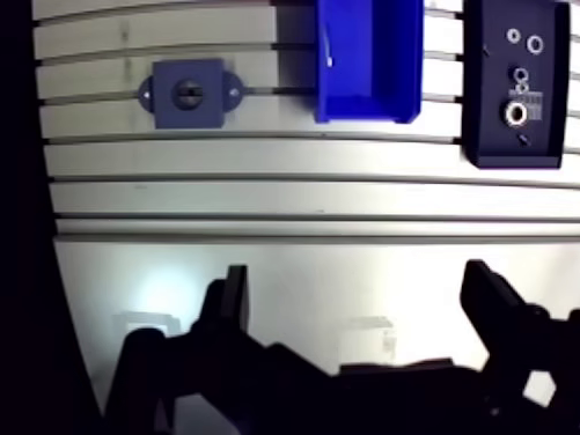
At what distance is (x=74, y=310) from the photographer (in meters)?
0.565

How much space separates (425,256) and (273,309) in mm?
206

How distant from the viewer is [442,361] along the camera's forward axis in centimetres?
61.5

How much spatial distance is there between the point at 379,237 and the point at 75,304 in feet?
1.379

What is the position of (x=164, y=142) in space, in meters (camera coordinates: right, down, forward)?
(-0.144, -0.086, 0.495)

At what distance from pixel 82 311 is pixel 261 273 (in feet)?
0.860

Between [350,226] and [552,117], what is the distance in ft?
0.978

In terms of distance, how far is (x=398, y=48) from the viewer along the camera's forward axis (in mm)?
432

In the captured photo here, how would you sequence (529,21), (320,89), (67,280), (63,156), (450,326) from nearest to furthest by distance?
1. (320,89)
2. (529,21)
3. (63,156)
4. (67,280)
5. (450,326)

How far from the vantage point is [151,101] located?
46.6 cm

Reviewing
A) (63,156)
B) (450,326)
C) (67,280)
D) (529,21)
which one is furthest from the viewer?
(450,326)

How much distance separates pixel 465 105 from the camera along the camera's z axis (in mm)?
481

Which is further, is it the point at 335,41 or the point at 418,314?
the point at 418,314

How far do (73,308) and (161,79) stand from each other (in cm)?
34.4

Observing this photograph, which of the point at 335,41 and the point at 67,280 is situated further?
the point at 67,280

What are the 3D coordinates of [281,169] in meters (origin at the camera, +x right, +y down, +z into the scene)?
(-0.009, -0.055, 0.510)

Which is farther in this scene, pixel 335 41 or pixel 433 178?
pixel 433 178

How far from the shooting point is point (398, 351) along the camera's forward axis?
1.978 feet

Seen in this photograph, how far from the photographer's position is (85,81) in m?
0.463

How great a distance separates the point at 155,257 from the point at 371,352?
1.056 ft

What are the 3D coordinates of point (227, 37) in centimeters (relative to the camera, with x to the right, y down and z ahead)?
(-6.7, -19.6, 45.2)

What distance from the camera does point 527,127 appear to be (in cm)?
48.7

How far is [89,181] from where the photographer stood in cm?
51.4
